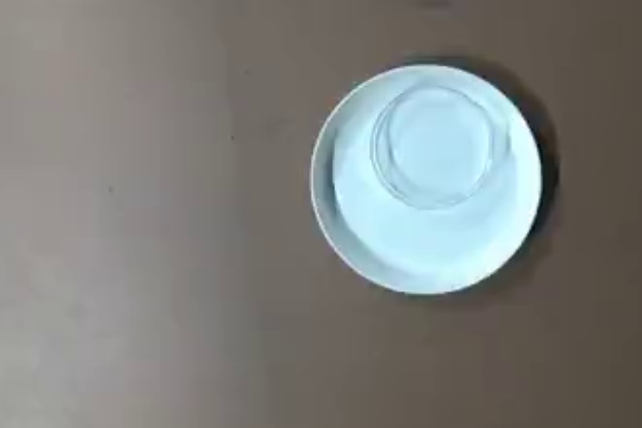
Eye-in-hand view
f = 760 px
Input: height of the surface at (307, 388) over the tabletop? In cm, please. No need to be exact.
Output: Relative to the tabletop, the height of the surface at (307, 388) is 0 cm.
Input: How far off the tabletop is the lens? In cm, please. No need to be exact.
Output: The lens's height over the tabletop is 62 cm.
